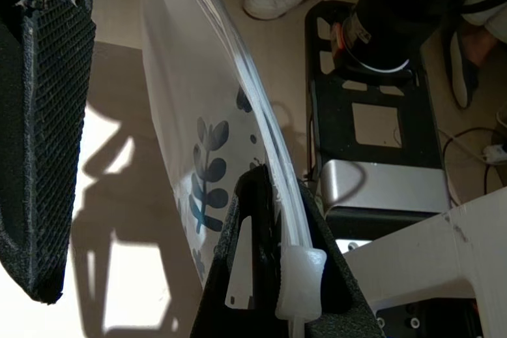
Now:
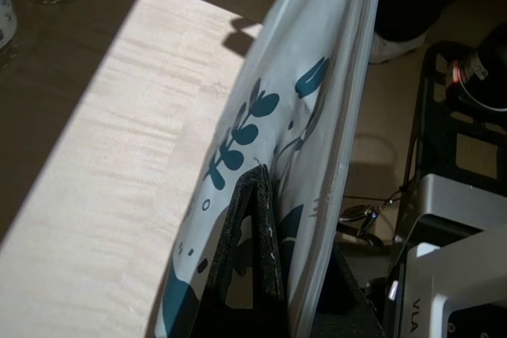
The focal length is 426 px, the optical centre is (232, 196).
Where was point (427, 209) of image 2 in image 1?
[334, 200]
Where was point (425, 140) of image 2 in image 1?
[320, 121]
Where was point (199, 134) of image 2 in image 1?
hidden
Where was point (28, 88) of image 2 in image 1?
out of view
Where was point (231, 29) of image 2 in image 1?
hidden
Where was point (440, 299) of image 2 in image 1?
hidden
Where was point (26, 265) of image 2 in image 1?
out of view
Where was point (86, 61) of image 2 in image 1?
out of view
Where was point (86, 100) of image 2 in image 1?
out of view
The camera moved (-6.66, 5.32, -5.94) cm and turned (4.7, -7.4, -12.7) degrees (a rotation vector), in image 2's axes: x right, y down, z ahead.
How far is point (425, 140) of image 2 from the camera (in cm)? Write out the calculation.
Match in image 1: (320, 121)
Lens distortion: small
Corrected for the turn = (320, 121) rotated by (-4.7, 7.4, 12.7) degrees = (389, 182)
Parallax in y = 182 − 140 = 42 px
Pixels from centre = 182 − 196 = -14 px
Depth = (focal length × move down − pixels from centre × move ahead) / parallax = (426 × 5.32 − (-14) × (-5.94)) / 42 = (2266.32 − 83.16) / 42 = 2183.16 / 42 = 52.0 cm
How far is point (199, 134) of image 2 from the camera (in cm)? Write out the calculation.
Match in image 1: hidden, so can't triangulate
Depth by eye ≈ 33.0 cm
